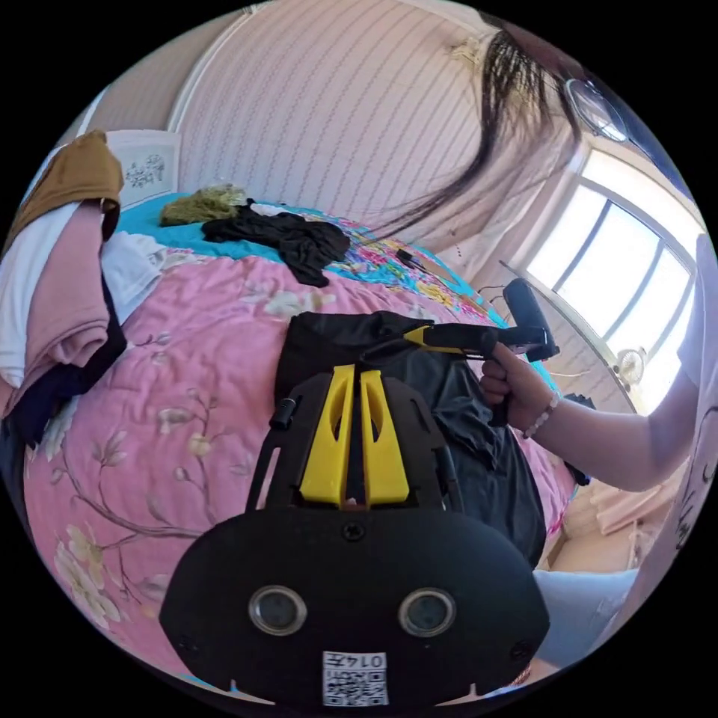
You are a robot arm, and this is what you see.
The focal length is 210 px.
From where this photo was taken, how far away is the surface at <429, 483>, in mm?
From where the picture was taken, the surface at <429, 483> is about 62 millimetres away.
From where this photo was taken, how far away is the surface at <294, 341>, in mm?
From where the picture was taken, the surface at <294, 341> is about 338 millimetres away.
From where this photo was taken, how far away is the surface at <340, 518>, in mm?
From where the picture was taken, the surface at <340, 518> is about 48 millimetres away.
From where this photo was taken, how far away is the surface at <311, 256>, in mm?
From where the picture was taken, the surface at <311, 256> is about 600 millimetres away.
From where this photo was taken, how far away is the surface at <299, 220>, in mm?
From where the picture was taken, the surface at <299, 220> is about 893 millimetres away.
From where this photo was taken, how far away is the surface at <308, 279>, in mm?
From where the picture was taken, the surface at <308, 279> is about 503 millimetres away.
